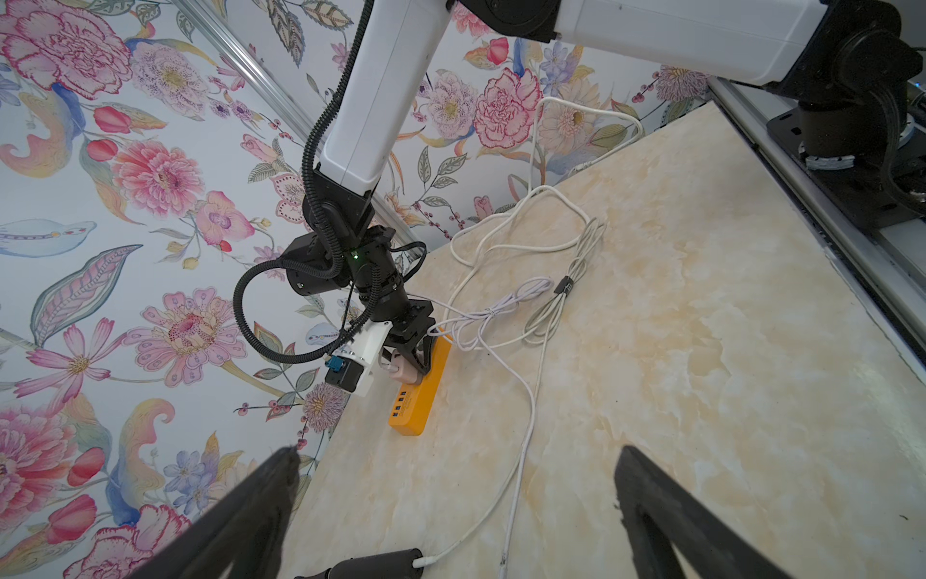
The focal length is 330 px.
Input: Give the depth of the orange power strip at (410, 413) relative to the camera. Answer in cm. Answer in a sentence.
Output: Seen from the camera, the orange power strip at (410, 413) lies at a depth of 45.9 centimetres.
Input: Before grasping the orange power strip at (410, 413), does the gripper need to go left?
Output: Yes
